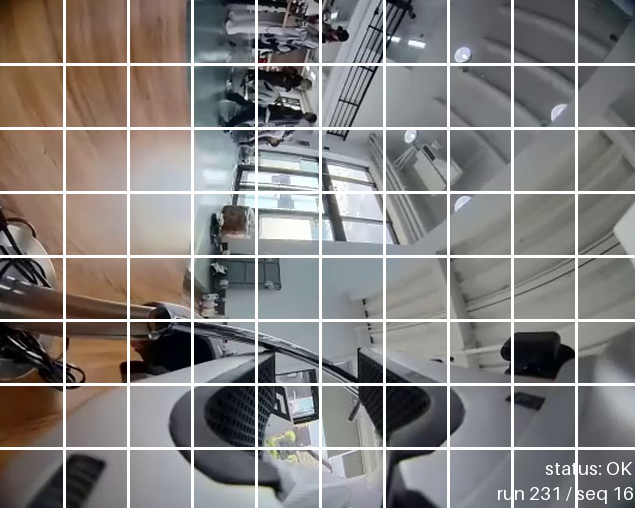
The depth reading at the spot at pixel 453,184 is 4.05 m.
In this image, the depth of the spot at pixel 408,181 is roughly 5.19 m.
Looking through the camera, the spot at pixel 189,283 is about 1.90 m away.
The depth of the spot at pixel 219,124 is 2.39 m.
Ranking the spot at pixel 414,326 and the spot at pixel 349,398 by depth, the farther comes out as the spot at pixel 349,398.
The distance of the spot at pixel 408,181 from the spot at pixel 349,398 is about 5.98 m.
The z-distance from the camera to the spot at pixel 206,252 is 2.31 m.
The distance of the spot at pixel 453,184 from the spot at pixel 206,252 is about 5.80 m.
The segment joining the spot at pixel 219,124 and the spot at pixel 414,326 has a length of 4.18 m.
